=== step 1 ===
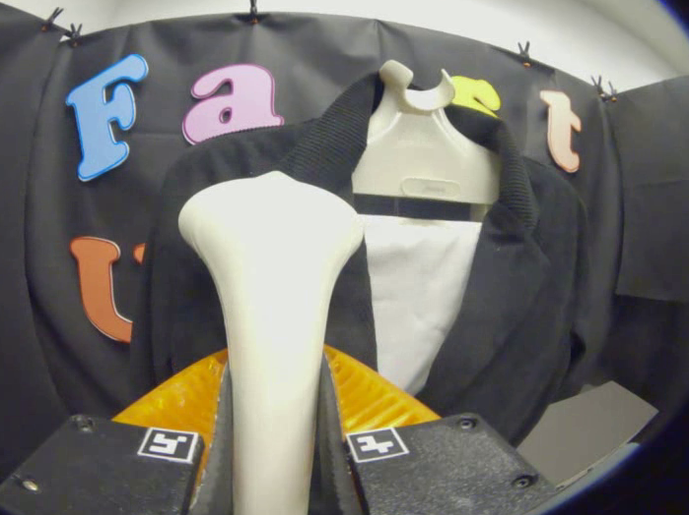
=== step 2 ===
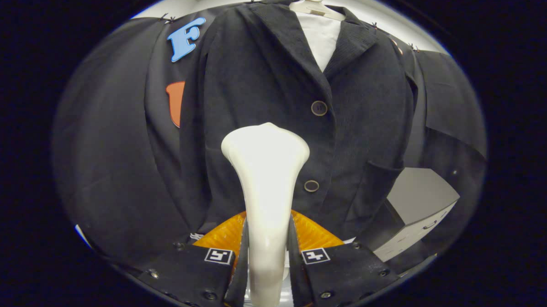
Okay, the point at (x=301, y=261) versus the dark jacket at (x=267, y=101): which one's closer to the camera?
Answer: The point at (x=301, y=261)
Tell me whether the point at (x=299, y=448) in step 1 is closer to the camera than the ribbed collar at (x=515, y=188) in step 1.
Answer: Yes
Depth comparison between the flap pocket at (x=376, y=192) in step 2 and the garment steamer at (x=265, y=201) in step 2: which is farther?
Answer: The flap pocket
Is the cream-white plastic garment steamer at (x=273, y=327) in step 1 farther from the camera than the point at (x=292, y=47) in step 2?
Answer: No
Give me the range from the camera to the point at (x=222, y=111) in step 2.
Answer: 19.3 cm
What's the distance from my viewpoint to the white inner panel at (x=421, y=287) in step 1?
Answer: 21.7 cm
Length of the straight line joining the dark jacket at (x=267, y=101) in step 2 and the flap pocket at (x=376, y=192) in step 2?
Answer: 25.7 cm
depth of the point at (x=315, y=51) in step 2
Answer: 15.6 cm
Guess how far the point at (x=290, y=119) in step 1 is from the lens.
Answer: 61.0 cm
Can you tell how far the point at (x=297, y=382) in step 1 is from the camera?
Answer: 11.0 cm
